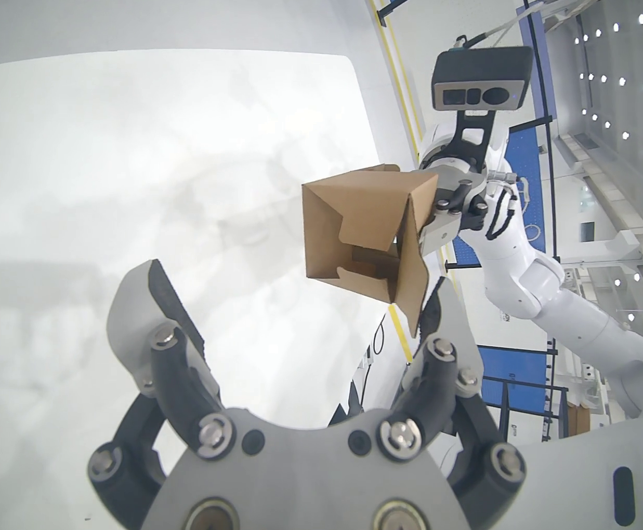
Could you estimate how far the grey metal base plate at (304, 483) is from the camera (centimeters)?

about 5.0 cm

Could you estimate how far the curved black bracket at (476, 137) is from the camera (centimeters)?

about 25.8 cm

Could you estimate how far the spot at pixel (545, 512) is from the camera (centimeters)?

about 29.1 cm

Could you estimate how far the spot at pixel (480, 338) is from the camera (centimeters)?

about 352.3 cm

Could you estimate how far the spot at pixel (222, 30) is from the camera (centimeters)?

about 98.2 cm

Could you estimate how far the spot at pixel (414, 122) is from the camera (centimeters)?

about 261.4 cm

